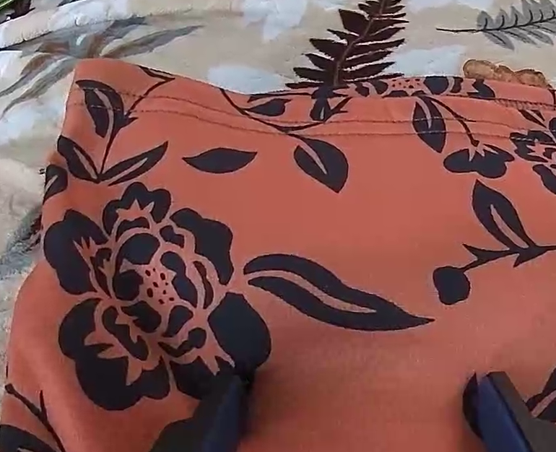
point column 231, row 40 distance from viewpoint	28.3 cm.
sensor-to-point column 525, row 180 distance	13.6 cm.
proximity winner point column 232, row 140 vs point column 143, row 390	Point column 143, row 390.
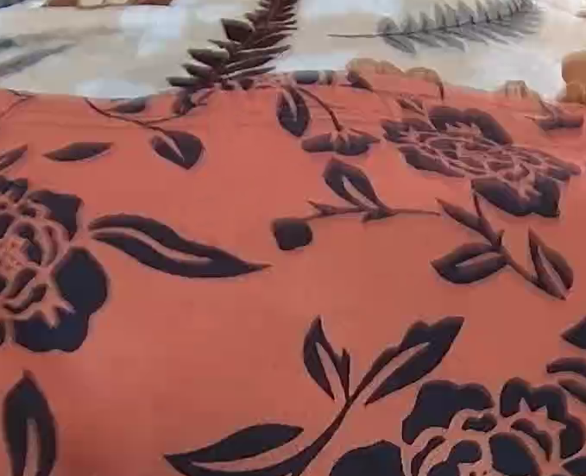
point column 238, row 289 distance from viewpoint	13.7 cm.
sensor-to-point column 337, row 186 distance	16.8 cm.
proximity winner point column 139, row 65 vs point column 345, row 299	Point column 345, row 299.
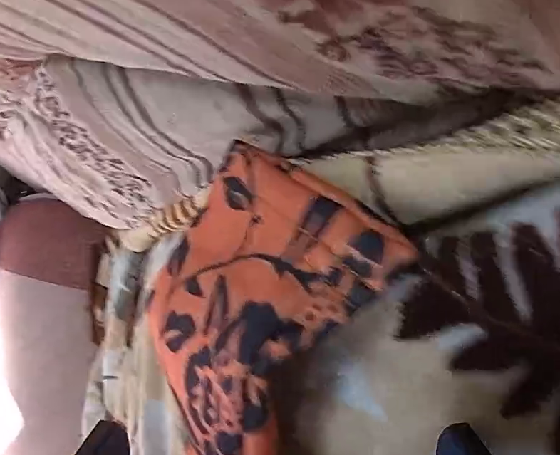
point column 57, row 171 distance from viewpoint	32.4 cm.
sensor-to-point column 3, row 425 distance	49.1 cm.
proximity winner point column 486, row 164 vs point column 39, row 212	Point column 486, row 164.
